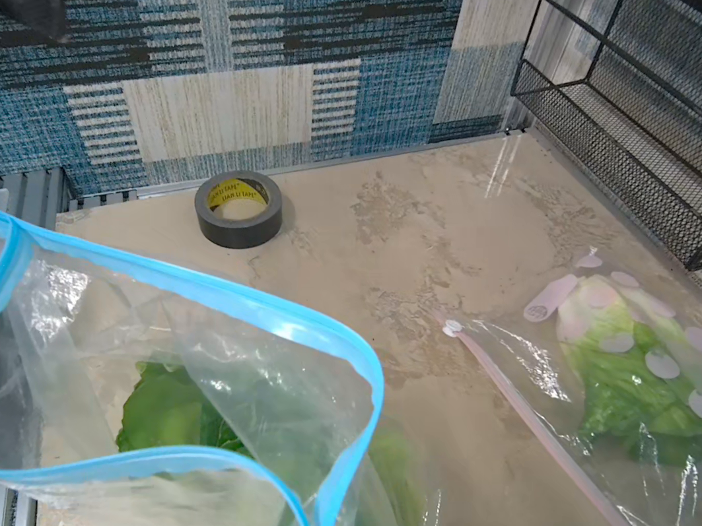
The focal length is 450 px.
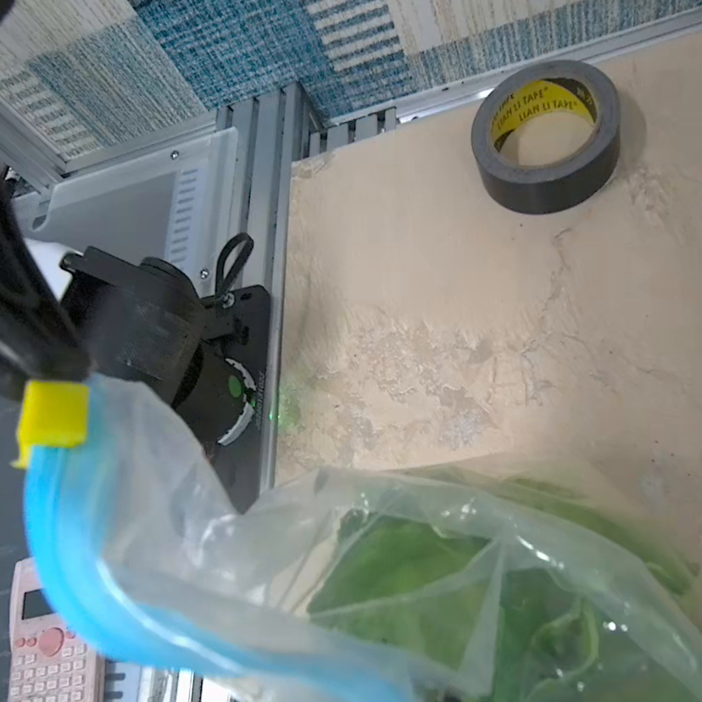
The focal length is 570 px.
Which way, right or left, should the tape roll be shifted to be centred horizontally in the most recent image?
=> Left.
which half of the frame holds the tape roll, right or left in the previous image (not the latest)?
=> Left.
